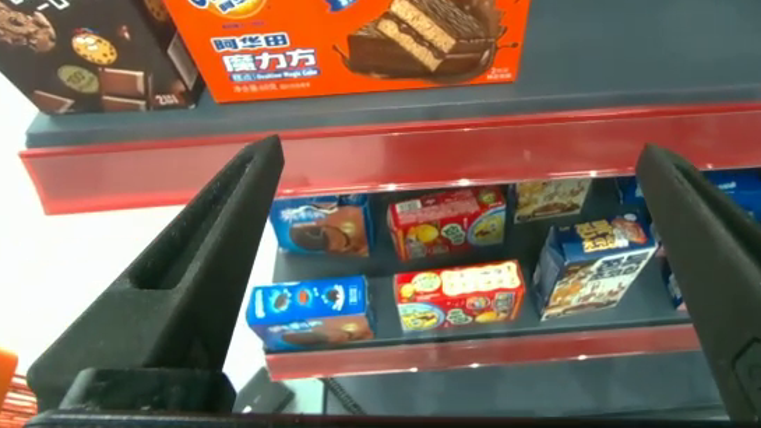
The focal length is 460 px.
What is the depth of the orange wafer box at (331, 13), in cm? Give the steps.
True span ≈ 15.3 cm
Endpoints: (171, 13), (527, 13)
Span in the image = 527 − 171 = 356 px
Distance from the camera = focal length × true span / span in the image = 460 × 15.3 / 356 = 19.8 cm
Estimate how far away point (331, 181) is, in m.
0.235
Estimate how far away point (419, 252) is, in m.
0.566
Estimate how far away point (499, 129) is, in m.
0.226
